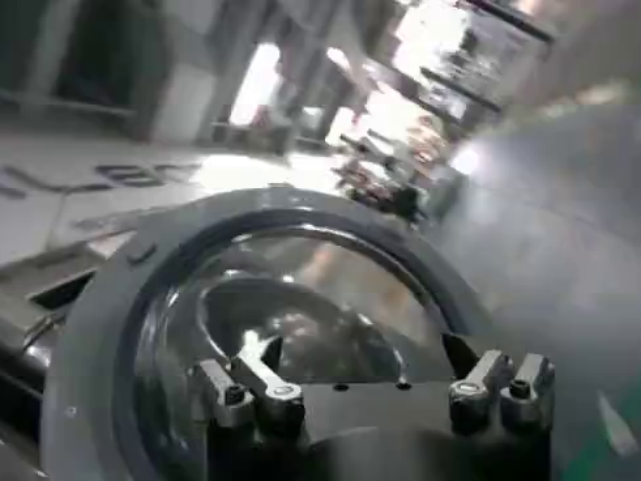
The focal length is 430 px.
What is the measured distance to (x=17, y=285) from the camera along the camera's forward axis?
2.245 feet

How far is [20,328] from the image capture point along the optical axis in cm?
61.7

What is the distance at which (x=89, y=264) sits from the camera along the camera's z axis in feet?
2.594

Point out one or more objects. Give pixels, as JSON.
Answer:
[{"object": "door", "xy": [280, 301]}]

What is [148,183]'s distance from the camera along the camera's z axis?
12.918 ft

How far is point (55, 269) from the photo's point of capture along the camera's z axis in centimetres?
74.9

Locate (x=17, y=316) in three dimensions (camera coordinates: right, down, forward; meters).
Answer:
(-0.428, 0.108, 0.632)

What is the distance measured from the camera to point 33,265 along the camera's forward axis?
2.410 ft

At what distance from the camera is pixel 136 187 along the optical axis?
12.253 ft

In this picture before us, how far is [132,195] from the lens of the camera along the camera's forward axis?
11.507 feet
